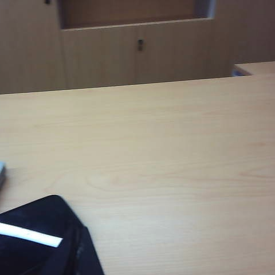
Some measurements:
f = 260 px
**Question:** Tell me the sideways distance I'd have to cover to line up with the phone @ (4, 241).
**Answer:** 0.090 m left, roughly.

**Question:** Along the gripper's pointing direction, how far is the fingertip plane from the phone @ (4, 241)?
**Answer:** 0.100 m more.

